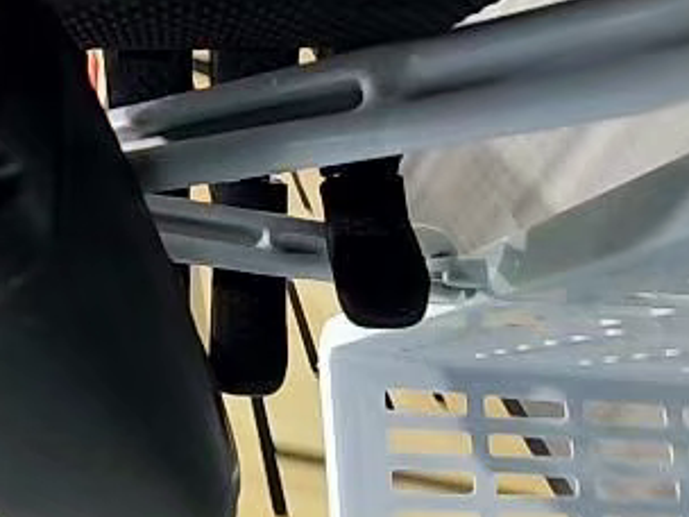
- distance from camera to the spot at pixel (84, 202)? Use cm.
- 5.8 centimetres
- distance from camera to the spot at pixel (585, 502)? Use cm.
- 27.6 centimetres
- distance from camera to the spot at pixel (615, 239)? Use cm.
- 14.2 centimetres
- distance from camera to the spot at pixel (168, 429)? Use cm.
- 7.6 centimetres
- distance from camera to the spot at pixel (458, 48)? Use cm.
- 8.6 centimetres
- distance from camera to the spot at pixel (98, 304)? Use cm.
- 6.1 centimetres
